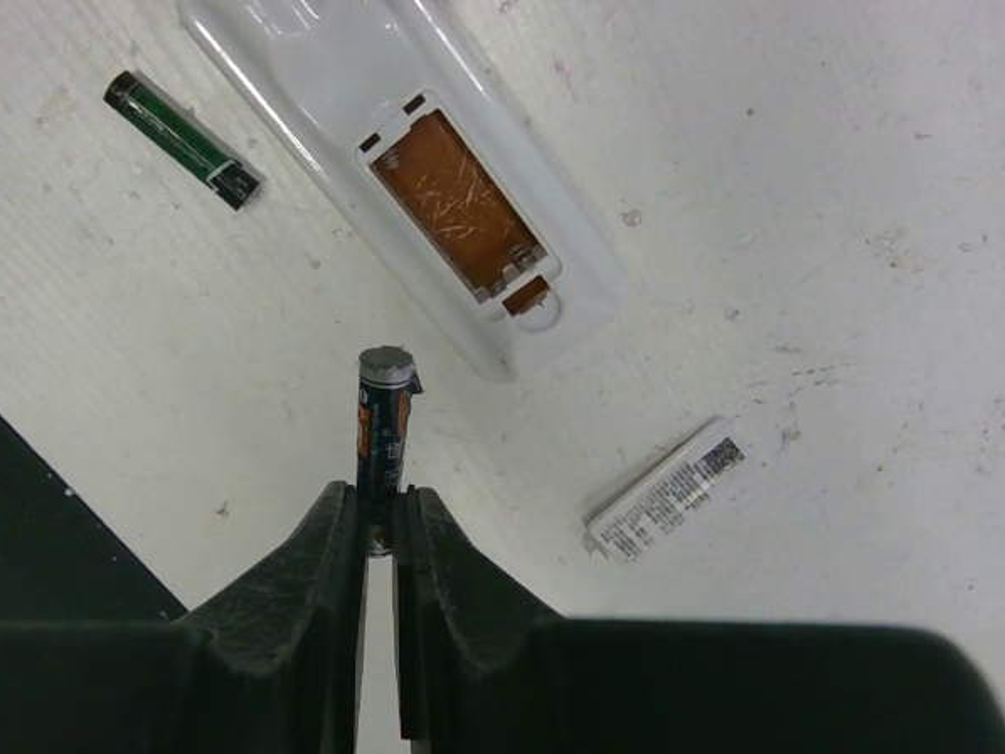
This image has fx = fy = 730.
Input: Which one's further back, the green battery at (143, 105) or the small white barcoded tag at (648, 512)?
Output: The small white barcoded tag
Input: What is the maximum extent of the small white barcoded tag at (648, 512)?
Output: Approximately 5.4 cm
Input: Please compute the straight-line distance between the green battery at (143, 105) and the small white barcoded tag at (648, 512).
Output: Approximately 19.1 cm
